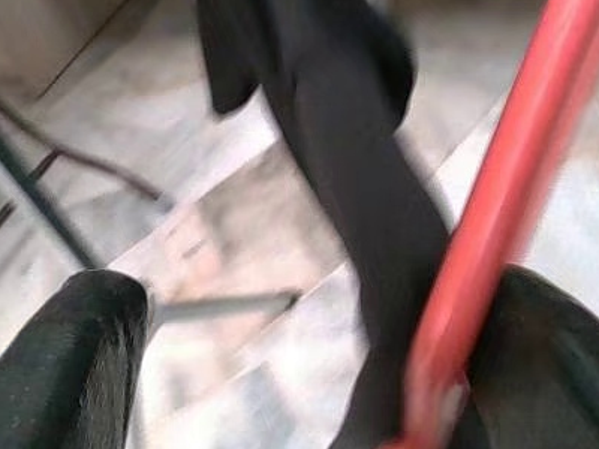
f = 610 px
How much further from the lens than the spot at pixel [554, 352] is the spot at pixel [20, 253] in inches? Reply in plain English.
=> by 41.6 in
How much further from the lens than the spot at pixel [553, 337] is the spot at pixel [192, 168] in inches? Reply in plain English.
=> by 43.3 in
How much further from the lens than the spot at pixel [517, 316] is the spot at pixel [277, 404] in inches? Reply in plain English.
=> by 29.9 in
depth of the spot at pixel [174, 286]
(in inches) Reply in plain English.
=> Approximately 39.4 in.
